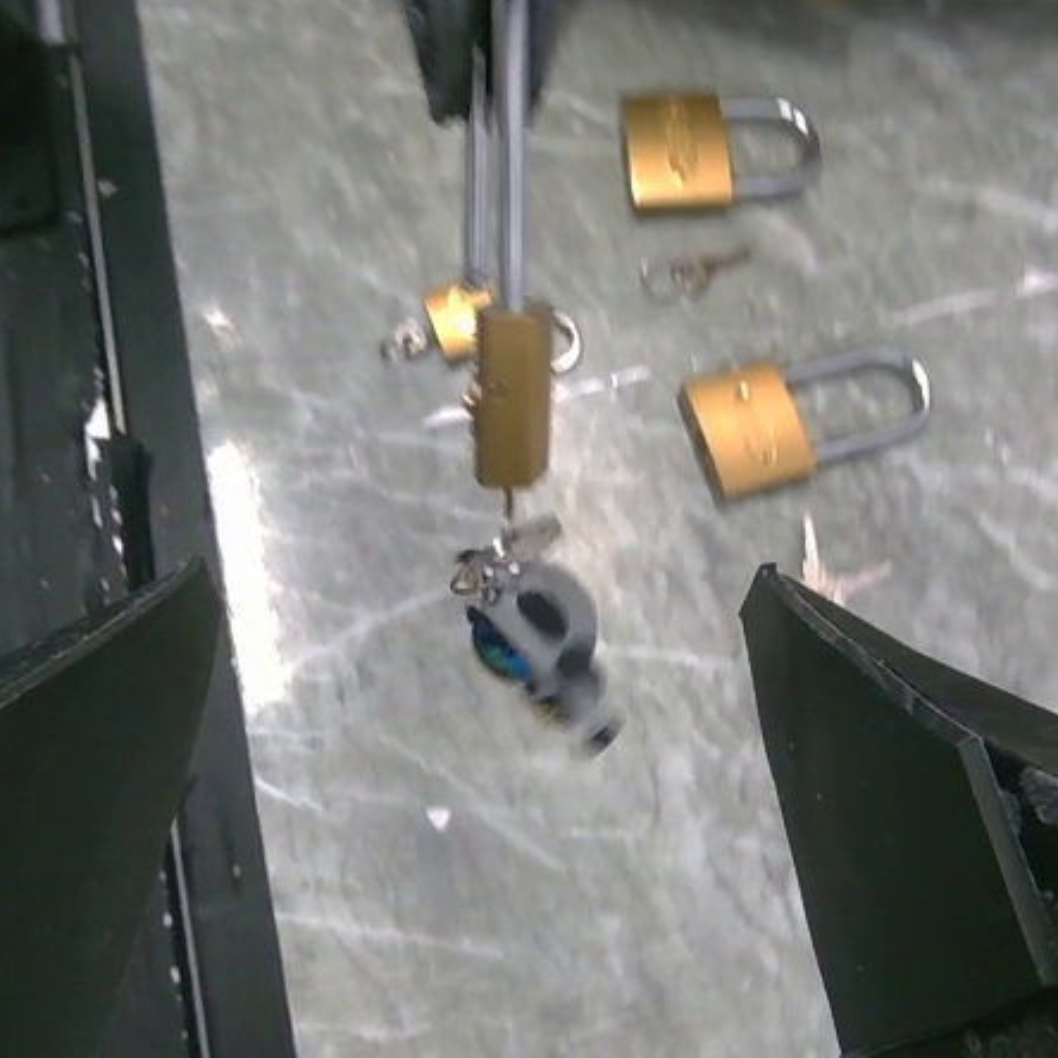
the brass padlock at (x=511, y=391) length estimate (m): 0.026
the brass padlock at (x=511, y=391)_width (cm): 1.3
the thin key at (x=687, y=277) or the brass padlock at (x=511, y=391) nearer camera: brass padlock
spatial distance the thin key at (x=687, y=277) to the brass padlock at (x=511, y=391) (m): 0.350
